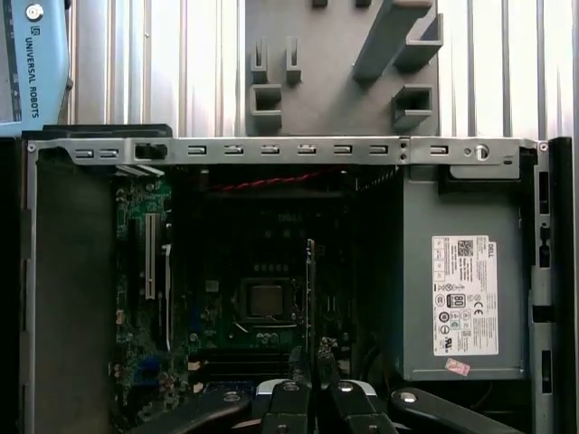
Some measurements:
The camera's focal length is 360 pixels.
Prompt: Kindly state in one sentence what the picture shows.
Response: The picture shows a robotic gripper positioned over an opened desktop computer case whose internal components are exposed.

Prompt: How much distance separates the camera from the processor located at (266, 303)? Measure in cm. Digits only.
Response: 36.6

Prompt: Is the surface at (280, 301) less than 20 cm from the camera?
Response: no

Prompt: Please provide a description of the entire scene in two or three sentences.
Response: An open desktop computer case lies on a ribbed metallic surface, revealing a dark interior with a green circuit board on the left and a grey box bearing a white label on the right. Above the case is a grey plate with several upright grey blocks and brackets, and part of a light blue device is visible in the upper left corner. Dark gripper fingers extend into the view from the bottom edge.

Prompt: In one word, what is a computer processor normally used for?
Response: Computing

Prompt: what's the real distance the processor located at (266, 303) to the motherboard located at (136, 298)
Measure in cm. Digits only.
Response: 13.4

